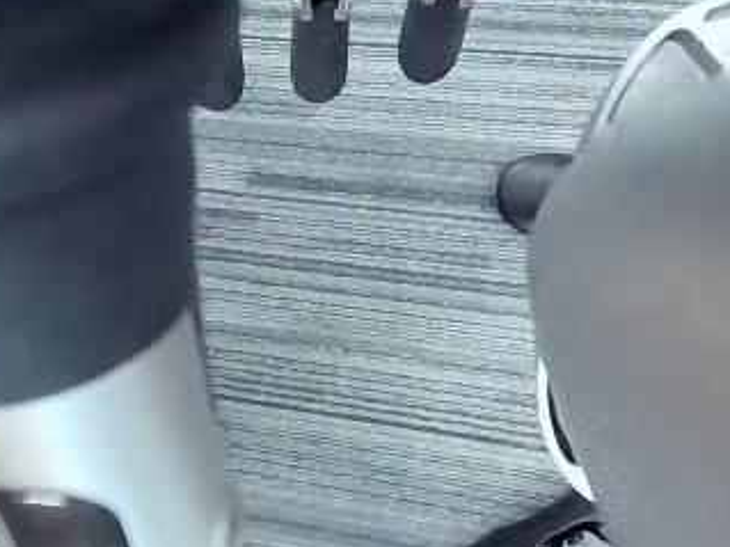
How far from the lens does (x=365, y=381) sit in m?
0.58

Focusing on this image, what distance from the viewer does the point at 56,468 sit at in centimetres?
5.8

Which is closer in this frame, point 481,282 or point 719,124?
point 719,124

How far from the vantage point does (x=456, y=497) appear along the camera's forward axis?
58.1 centimetres

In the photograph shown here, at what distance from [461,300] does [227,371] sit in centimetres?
20.2

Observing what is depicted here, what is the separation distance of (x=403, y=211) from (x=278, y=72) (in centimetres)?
16.1

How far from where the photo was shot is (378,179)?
58.5cm

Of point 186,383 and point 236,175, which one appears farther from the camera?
point 236,175

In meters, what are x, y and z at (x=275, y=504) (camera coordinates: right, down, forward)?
(-0.076, 0.194, 0.582)

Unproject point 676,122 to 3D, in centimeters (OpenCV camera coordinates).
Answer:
(6.0, -3.0, 14.8)

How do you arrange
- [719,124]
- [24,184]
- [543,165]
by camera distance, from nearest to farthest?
[24,184], [719,124], [543,165]

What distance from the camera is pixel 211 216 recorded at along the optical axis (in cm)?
58.6

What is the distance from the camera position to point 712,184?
13.3 cm

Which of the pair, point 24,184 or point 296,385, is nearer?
point 24,184

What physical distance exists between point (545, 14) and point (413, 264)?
0.23 m

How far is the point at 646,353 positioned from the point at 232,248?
0.47 meters

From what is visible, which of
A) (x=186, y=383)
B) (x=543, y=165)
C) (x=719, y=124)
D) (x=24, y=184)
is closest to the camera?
(x=24, y=184)

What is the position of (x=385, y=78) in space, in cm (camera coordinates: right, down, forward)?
(1.5, -16.3, 58.6)

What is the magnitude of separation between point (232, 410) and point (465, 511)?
0.20 m

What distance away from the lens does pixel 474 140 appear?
0.58 metres

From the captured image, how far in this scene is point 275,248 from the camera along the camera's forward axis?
1.920 feet

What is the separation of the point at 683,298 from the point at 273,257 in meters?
0.47

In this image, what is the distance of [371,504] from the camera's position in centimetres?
58.2
